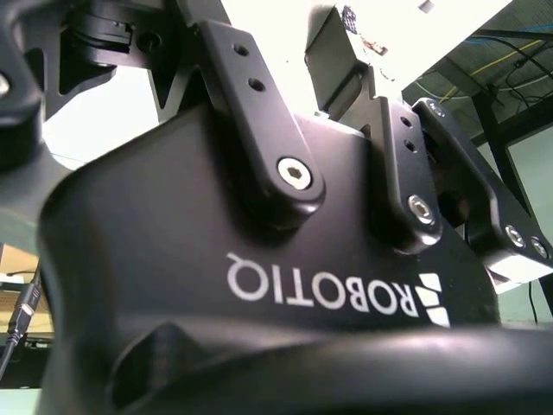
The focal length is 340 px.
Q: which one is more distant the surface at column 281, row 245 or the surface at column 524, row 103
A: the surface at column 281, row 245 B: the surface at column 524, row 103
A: B
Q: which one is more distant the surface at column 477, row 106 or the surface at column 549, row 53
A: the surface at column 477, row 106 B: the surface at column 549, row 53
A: A
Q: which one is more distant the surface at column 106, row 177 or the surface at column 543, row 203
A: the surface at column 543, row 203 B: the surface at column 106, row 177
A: A
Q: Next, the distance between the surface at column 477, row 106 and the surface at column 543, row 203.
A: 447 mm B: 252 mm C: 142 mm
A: A
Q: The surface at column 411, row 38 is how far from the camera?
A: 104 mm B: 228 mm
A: B
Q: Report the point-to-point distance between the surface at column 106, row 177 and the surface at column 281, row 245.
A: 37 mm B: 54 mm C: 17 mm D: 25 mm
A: A
